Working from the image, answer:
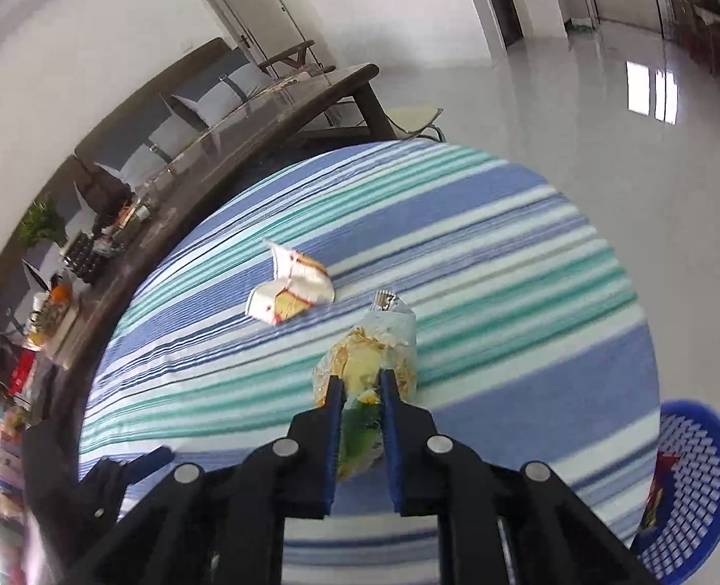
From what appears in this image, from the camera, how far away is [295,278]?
265 mm

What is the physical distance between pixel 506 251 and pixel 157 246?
0.56 m

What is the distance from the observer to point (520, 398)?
153 millimetres

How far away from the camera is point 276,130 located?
59.9 centimetres

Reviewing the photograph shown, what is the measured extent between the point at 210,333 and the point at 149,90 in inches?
86.94

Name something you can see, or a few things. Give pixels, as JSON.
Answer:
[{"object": "blue mesh basket", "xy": [694, 490]}, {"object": "clear snack bag", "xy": [366, 366]}]

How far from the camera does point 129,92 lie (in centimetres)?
140.2

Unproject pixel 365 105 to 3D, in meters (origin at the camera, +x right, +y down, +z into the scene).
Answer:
(0.014, -0.510, 0.758)

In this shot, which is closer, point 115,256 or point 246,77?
point 115,256

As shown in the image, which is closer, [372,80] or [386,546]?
[386,546]

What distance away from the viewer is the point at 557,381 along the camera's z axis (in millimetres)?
149

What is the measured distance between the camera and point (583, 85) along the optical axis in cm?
121.7

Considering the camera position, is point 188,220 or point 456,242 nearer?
point 456,242

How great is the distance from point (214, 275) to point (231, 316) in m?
0.09

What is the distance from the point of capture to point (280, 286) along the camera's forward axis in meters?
0.27

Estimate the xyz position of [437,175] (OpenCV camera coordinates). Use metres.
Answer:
(0.080, -0.123, 0.310)

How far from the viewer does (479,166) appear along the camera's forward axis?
0.29m

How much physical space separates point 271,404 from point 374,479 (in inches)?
3.88
